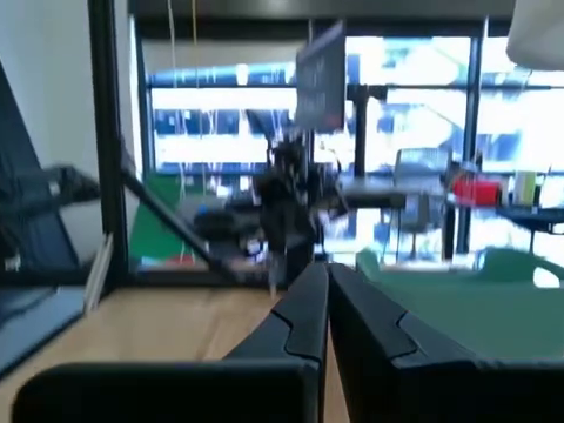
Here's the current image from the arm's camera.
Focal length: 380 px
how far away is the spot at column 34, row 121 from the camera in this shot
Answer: Approximately 3.11 m.
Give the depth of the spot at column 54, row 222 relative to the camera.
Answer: Approximately 2.92 m.
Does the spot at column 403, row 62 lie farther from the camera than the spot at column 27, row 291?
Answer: Yes.
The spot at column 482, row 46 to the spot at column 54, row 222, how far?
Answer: Approximately 3.97 m.
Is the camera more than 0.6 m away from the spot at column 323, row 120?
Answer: Yes.
